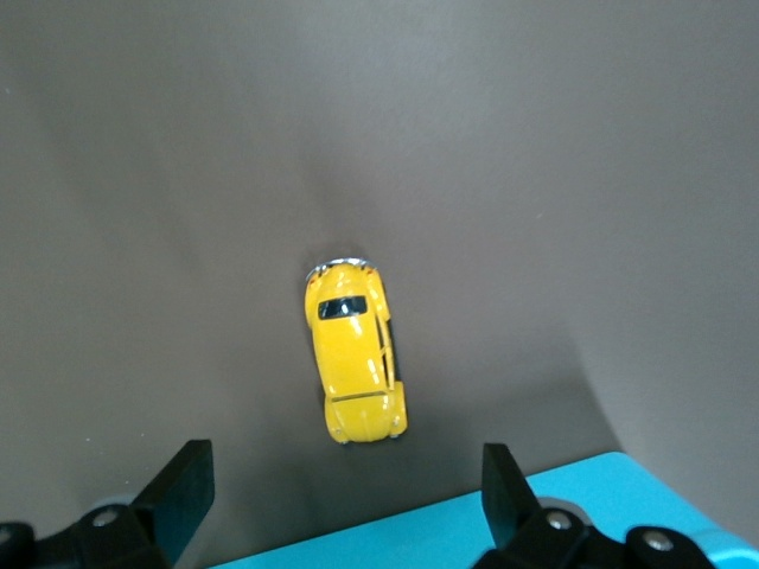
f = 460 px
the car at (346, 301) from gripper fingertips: 98 millimeters
